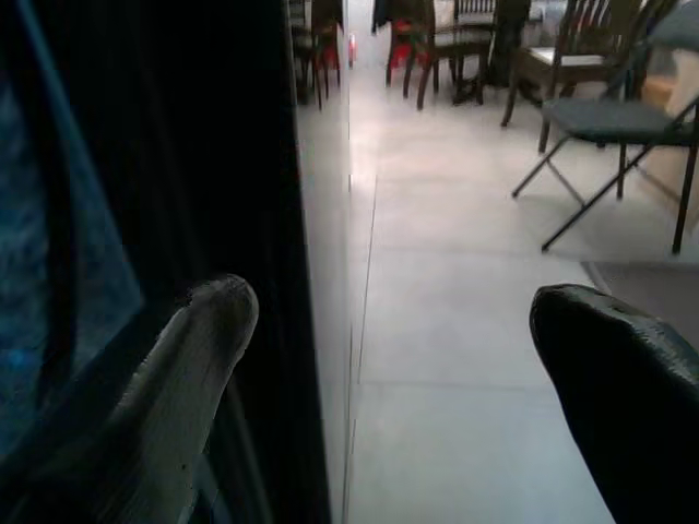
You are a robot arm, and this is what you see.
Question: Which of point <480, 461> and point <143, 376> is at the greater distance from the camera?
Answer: point <480, 461>

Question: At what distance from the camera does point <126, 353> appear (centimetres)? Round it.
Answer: 7

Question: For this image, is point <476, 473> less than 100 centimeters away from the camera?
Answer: yes

